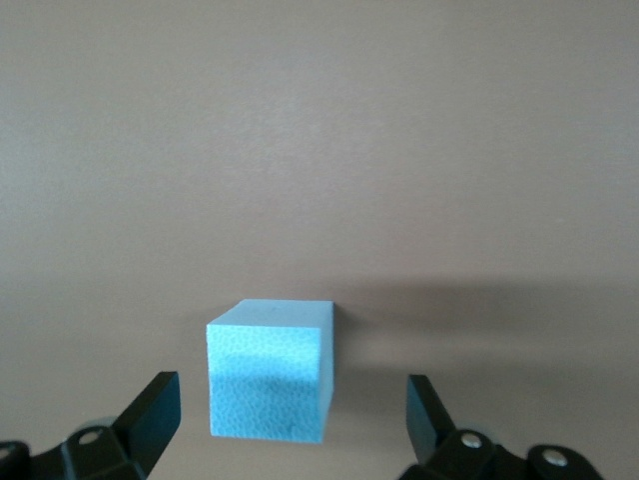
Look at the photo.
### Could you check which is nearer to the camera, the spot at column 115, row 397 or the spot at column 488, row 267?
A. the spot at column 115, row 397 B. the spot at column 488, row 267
B

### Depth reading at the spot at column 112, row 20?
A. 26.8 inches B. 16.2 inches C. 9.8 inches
C

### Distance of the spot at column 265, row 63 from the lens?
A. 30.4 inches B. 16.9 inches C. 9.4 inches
C

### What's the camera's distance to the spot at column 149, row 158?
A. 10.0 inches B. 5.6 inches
A

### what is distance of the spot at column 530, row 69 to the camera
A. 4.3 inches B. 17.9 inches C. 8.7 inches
C

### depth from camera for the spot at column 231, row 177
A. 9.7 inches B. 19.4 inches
A

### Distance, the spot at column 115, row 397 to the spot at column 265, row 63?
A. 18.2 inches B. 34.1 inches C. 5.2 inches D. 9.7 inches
D

